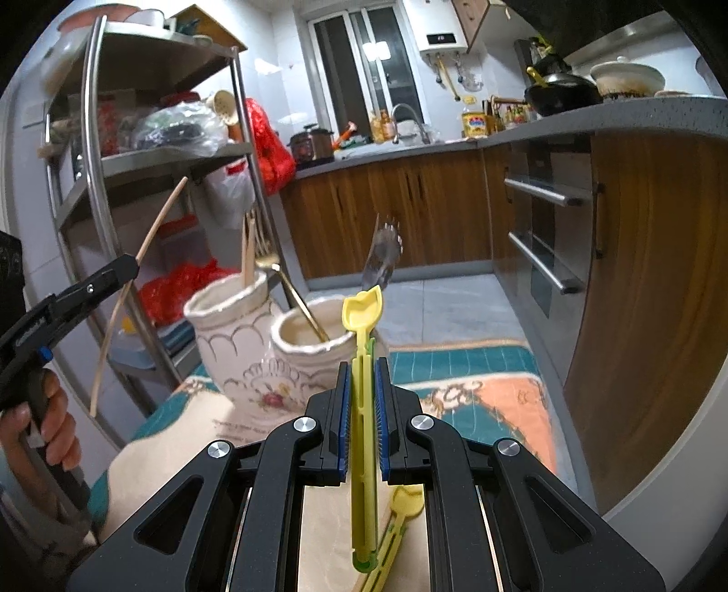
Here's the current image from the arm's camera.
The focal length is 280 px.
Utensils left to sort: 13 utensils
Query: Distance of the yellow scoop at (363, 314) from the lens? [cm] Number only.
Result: 14.8
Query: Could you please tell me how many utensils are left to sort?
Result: 13 utensils
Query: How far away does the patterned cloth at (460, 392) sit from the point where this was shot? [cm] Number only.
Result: 23.8
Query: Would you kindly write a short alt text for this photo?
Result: A black gripper holds up a yellow plastic utensil in front of two decorated white containers in a kitchen.
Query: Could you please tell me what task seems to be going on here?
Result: A gripper is holding a yellow utensil, apparently to sort utensils into the ceramic containers.
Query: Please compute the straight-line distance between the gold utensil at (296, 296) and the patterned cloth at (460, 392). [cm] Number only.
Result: 17.1
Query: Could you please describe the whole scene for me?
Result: The photo shows a kitchen with wooden cabinets, a grey countertop and a metal shelf rack filled with bags and containers. In the foreground, a black gripper holds a yellow utensil above a patterned cloth, near two white ceramic containers with utensils in them. Part of a person's hand holding another black gripper is visible at the left.
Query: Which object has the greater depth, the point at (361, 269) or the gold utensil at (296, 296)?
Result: point at (361, 269)
